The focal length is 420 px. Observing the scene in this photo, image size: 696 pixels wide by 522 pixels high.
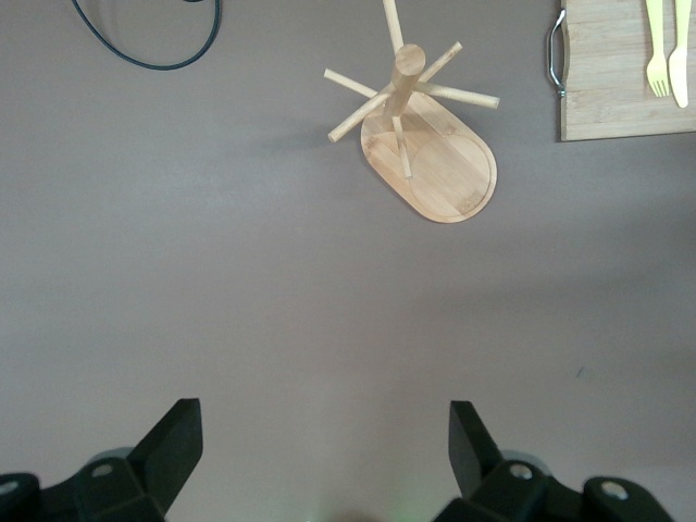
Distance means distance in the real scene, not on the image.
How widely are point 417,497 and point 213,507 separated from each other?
0.352m

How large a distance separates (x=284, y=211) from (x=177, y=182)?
0.554ft

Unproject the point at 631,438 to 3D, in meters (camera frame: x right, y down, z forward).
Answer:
(0.456, 0.282, 0.681)

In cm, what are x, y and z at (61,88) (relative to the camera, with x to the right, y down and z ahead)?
(-43.4, -26.5, 62.5)

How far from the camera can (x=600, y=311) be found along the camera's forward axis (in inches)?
25.63

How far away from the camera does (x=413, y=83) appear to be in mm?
364

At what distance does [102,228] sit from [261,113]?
0.308 metres

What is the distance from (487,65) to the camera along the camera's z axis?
60.2cm

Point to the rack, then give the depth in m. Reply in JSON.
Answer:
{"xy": [419, 131], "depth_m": 0.608}

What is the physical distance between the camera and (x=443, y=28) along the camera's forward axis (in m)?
0.597

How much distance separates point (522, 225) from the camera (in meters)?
0.635

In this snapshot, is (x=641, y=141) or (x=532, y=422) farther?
(x=532, y=422)

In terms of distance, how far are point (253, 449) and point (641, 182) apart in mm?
740

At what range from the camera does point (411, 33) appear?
1.964 feet

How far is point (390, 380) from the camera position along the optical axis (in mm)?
679

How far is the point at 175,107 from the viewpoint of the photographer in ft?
2.048

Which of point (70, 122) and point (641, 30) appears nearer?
point (641, 30)

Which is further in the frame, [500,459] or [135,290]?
[135,290]
